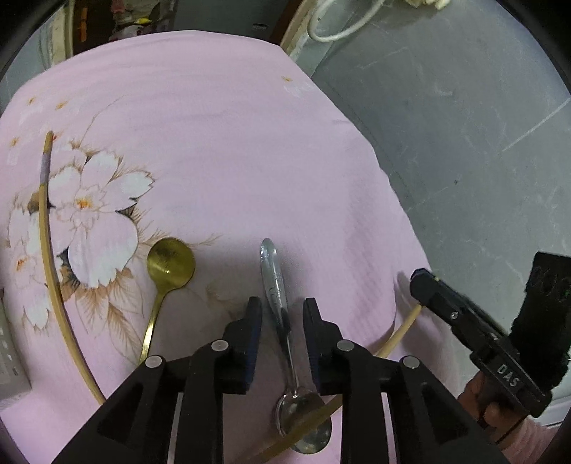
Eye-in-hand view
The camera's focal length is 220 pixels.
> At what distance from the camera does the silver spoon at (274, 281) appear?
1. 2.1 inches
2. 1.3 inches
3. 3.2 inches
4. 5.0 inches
4
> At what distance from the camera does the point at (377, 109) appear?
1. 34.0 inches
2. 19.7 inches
2
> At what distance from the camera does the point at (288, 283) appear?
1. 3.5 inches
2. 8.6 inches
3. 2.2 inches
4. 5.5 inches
4
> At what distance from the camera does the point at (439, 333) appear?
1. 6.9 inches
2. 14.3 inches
1
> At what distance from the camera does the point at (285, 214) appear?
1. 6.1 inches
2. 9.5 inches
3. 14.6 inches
1
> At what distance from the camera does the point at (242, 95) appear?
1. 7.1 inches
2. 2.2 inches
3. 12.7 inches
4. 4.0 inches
1
